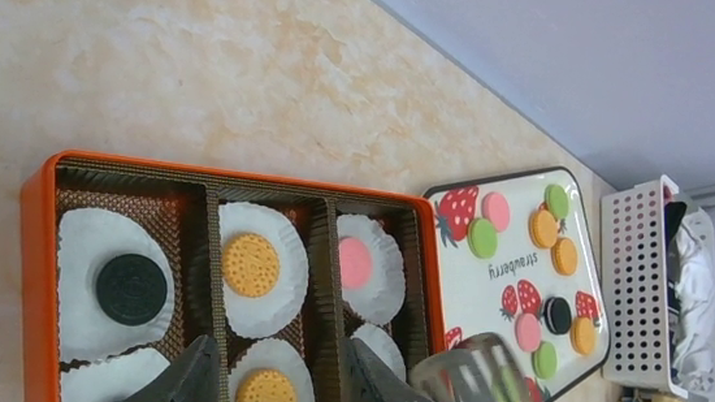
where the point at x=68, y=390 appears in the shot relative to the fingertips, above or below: below
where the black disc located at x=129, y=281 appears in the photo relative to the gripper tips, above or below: above
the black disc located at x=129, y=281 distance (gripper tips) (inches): 9.1
